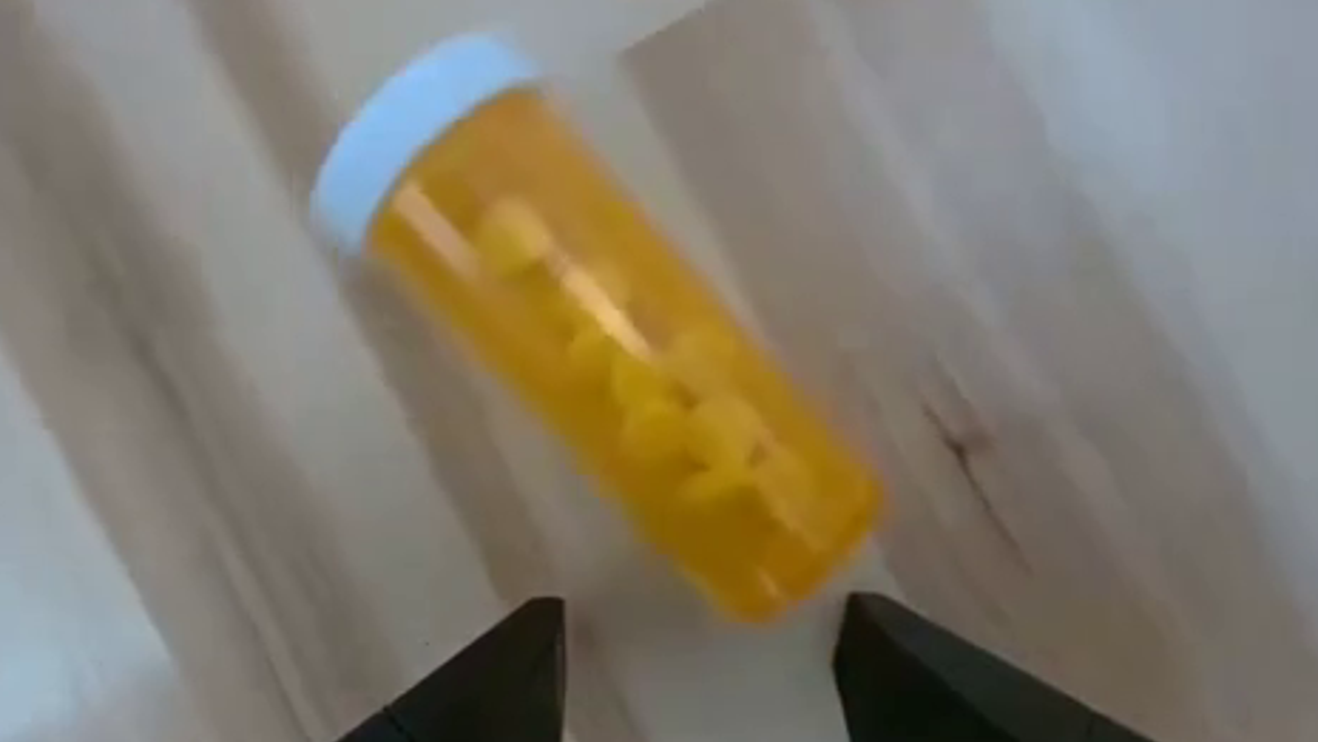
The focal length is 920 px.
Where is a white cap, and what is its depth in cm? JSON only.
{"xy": [475, 66], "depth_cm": 10.1}
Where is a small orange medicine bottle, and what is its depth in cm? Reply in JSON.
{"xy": [671, 442], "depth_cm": 9.7}
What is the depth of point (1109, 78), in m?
0.099
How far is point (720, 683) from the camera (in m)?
0.110
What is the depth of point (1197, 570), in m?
0.104
